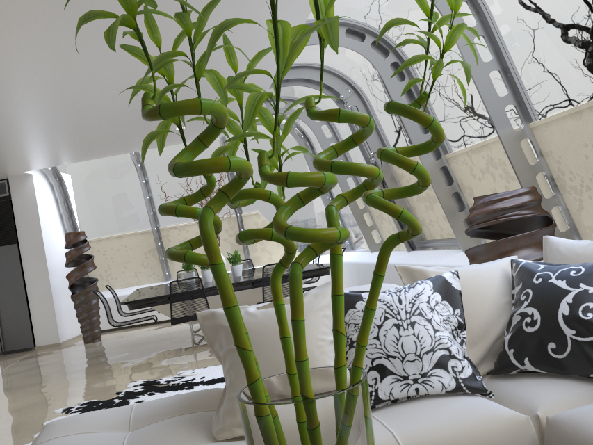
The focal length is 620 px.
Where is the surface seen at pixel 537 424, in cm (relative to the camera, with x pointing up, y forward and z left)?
(-67, 203, -80)

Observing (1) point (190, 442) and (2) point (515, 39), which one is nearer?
(1) point (190, 442)

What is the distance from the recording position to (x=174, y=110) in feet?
2.68

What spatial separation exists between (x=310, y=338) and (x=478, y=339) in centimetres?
72

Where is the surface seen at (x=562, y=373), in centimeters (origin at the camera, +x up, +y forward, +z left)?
(-55, 224, -97)

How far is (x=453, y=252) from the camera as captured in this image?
665 cm

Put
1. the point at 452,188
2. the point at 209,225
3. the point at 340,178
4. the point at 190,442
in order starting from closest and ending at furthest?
the point at 209,225
the point at 190,442
the point at 452,188
the point at 340,178

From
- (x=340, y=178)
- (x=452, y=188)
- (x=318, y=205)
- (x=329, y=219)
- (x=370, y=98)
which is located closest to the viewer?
(x=329, y=219)

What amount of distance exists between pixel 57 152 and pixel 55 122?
188 centimetres

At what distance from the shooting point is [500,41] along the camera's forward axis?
4.86 meters

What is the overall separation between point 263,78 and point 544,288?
4846mm

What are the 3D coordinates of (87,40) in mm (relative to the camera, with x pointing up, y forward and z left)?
(1392, 4736, 1597)

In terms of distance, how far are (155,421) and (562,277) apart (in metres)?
1.79

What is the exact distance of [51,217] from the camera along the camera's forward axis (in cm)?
1064

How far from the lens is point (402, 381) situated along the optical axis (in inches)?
89.5

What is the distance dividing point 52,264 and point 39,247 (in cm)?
37

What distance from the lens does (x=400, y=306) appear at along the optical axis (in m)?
2.42

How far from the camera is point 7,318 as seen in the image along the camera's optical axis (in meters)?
10.2

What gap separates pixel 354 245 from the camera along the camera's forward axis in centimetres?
1130

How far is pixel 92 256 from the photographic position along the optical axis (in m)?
10.1

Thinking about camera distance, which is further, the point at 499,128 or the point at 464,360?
the point at 499,128

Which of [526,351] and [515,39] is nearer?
[526,351]

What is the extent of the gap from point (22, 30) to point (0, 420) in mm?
3295
